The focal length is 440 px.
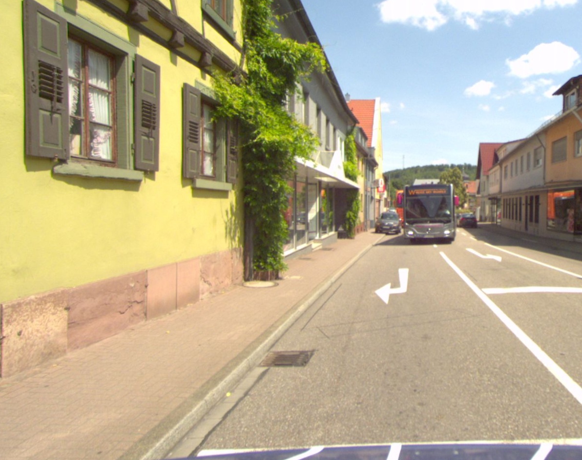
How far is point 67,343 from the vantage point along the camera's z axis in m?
5.16

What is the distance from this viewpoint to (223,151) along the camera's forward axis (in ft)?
27.9

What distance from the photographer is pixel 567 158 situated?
69.5ft

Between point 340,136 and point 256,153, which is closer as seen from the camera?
point 256,153

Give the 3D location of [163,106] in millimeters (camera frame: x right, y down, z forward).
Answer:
(-1619, -1696, 6678)

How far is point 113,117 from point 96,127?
8.6 inches

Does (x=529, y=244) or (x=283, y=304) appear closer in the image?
(x=283, y=304)

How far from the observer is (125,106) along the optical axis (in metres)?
5.85

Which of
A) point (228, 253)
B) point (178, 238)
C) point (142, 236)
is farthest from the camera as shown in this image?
point (228, 253)

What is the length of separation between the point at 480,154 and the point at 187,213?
6401 centimetres

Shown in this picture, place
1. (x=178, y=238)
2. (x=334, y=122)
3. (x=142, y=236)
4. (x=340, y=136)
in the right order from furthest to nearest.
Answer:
(x=340, y=136) > (x=334, y=122) > (x=178, y=238) > (x=142, y=236)

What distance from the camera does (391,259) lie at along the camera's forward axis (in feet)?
52.3

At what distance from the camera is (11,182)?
4.52 meters

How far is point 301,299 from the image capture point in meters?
8.54

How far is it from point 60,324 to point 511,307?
6.14 meters

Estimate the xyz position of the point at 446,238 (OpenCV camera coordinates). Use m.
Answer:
(7.77, 0.42, 20.85)

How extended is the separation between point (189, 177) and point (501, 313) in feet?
17.4

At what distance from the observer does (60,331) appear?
505cm

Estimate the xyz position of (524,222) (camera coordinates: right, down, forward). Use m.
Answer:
(18.23, -0.53, 31.38)

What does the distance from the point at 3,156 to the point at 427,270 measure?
10147 mm

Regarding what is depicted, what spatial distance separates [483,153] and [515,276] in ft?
183

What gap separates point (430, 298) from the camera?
8221 millimetres

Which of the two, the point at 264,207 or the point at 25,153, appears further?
the point at 264,207
